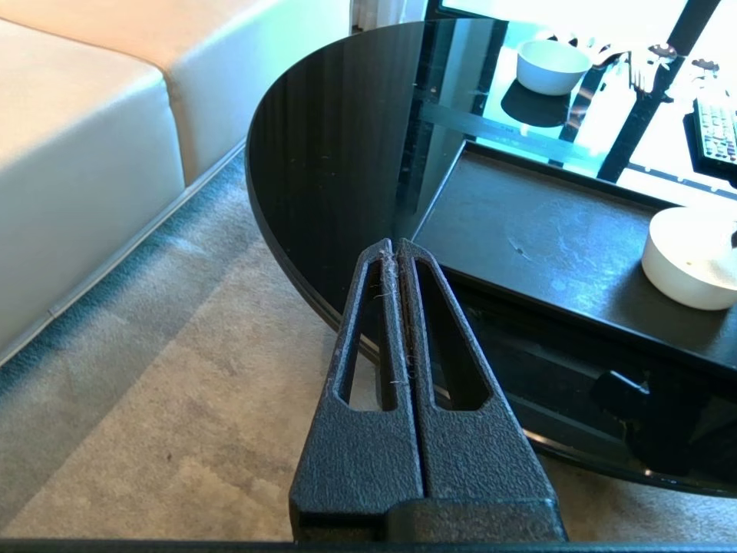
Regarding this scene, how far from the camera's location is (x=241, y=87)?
111.8cm

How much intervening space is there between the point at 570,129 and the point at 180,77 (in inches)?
26.79

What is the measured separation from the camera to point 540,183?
63.8 cm

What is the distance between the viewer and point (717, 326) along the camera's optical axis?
1.626 ft

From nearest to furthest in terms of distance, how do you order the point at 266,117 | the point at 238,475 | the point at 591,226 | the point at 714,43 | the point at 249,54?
the point at 591,226 → the point at 266,117 → the point at 238,475 → the point at 249,54 → the point at 714,43

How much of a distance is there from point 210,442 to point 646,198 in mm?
732

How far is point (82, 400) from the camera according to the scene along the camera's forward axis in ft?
2.773

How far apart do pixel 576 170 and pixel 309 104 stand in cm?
38.3

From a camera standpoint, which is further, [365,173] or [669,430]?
[365,173]

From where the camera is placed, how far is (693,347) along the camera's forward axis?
476 millimetres

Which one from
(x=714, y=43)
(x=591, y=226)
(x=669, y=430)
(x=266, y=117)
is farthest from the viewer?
(x=714, y=43)

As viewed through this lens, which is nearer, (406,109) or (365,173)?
(365,173)

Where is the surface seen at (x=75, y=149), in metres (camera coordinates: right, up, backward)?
(-0.434, 0.188, -0.724)

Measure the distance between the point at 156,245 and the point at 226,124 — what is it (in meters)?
0.319

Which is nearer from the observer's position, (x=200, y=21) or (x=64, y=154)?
(x=64, y=154)

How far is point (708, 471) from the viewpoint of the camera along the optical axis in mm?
398

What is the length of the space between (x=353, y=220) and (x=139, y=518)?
0.550 meters

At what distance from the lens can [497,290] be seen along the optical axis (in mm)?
488

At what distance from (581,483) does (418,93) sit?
0.687 metres

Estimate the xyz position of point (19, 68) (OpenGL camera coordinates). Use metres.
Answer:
(-0.564, 0.336, -0.787)

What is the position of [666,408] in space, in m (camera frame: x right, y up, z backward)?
(0.257, -0.114, -0.435)

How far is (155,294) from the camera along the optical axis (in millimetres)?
1034

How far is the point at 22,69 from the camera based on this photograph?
2.572 feet
